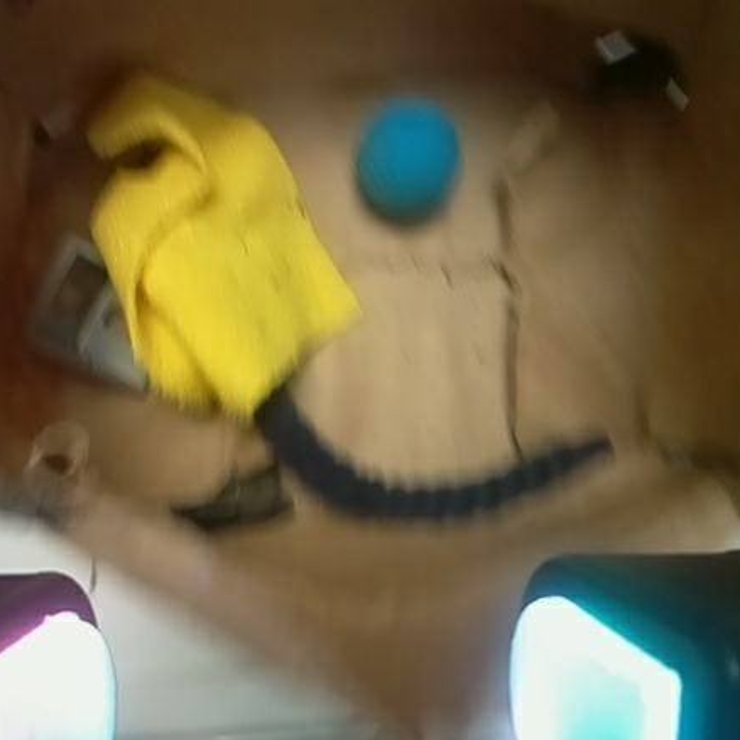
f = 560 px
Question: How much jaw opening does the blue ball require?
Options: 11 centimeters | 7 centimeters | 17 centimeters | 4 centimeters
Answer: 4 centimeters

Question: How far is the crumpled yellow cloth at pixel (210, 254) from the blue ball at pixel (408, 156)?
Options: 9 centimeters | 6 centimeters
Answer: 9 centimeters

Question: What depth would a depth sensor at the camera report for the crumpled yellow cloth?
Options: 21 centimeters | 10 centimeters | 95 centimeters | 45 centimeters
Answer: 21 centimeters

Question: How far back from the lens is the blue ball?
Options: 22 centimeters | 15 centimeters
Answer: 22 centimeters

